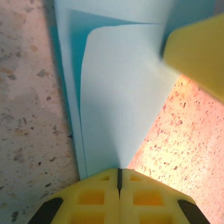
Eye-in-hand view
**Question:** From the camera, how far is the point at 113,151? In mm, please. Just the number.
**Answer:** 88

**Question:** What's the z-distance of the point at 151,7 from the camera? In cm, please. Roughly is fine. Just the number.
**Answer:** 8

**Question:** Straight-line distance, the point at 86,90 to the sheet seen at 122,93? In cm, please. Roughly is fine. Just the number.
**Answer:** 2

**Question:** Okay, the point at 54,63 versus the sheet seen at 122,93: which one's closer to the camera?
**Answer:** point at 54,63

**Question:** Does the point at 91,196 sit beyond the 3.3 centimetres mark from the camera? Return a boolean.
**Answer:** True

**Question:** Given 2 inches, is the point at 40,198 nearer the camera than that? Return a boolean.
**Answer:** False

